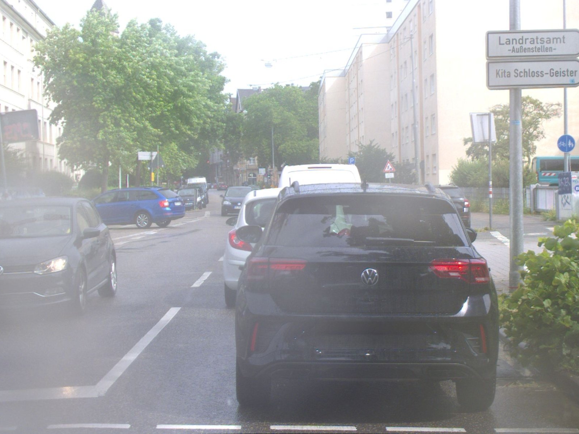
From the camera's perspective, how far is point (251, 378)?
7957mm

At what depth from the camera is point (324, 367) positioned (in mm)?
7861

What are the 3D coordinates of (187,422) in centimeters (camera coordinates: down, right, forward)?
(131, -65, 793)

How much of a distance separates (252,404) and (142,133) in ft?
185

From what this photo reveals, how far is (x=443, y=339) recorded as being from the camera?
7.82 metres

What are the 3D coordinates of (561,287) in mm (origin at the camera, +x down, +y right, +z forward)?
(557, 2154, 9817)

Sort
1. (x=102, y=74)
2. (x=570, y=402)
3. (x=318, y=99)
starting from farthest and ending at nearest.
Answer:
(x=102, y=74) > (x=318, y=99) > (x=570, y=402)

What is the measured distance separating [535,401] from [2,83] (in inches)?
2795

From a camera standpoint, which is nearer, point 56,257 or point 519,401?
point 519,401

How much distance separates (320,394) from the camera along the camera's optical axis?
7931 millimetres

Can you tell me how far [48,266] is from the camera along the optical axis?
1477 centimetres

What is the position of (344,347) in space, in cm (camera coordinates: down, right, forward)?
(82, 35, 788)

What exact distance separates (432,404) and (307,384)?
0.83 m

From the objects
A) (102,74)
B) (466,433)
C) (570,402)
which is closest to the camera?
(466,433)

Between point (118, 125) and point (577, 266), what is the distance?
55701 millimetres

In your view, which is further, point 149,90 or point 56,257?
point 149,90

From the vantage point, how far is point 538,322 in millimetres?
9870

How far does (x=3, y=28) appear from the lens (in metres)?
77.7

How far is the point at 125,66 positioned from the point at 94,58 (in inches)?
106

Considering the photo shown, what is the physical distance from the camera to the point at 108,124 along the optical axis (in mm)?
65180

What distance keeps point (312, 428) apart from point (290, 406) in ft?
0.64

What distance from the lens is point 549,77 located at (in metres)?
15.6

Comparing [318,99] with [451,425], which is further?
[318,99]
